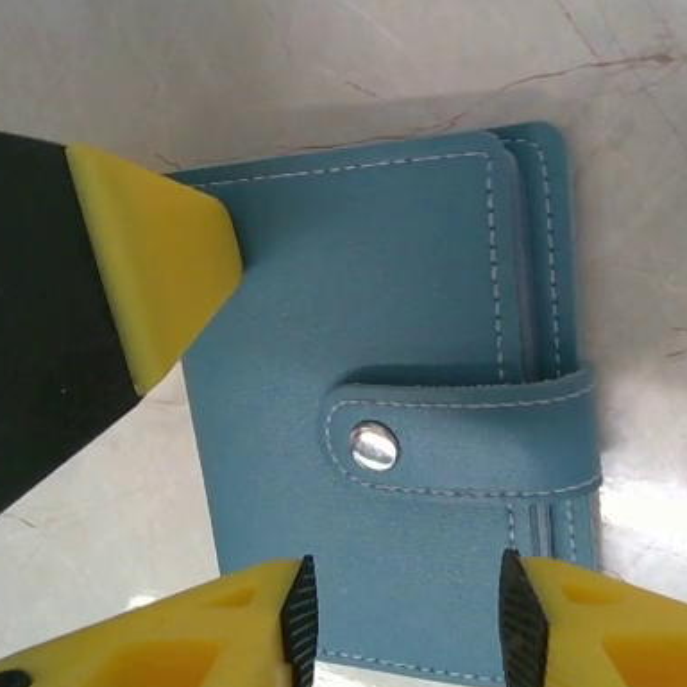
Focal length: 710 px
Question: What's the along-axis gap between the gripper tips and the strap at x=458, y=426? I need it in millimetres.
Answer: I'd say 33 mm.

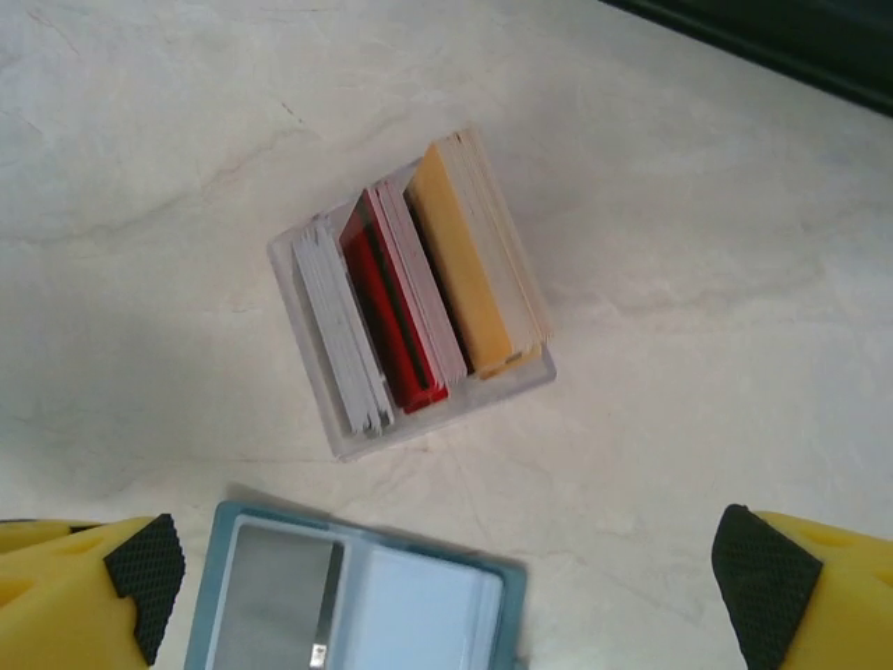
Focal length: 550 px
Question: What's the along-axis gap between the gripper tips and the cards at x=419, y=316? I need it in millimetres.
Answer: I'd say 127 mm.

